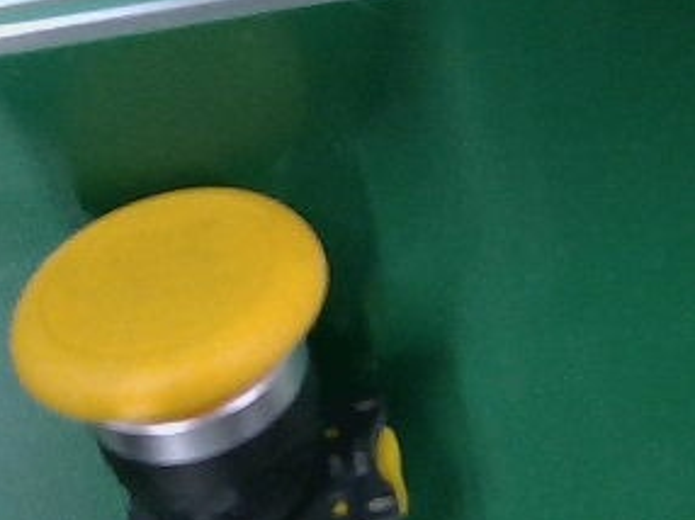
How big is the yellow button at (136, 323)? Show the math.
Real size ≈ 4.1 cm
Edges: (23, 380), (314, 235)
Size in pixels = √((314 − 23)² + (380 − 235)²) = 325 px
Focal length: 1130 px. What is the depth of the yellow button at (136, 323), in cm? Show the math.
Depth = focal length × real size ÷ size in pixels = 1130 × 4.1 ÷ 325 = 14.3 cm
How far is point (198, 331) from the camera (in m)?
0.137
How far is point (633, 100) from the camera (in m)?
0.143
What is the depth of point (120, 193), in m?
0.152
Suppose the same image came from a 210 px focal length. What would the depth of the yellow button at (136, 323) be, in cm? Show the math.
Depth = focal length × real size ÷ size in pixels = 210 × 4.1 ÷ 325 = 2.6 cm
